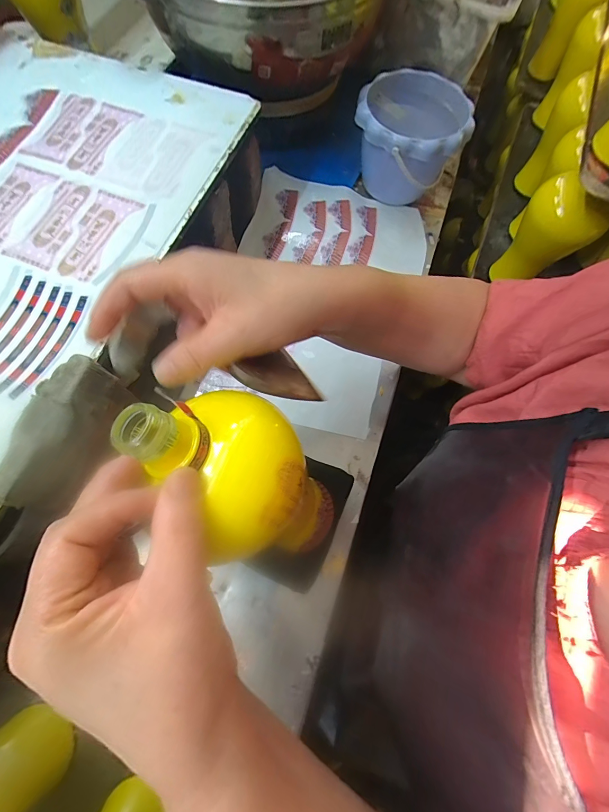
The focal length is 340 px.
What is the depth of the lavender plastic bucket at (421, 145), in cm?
52.8
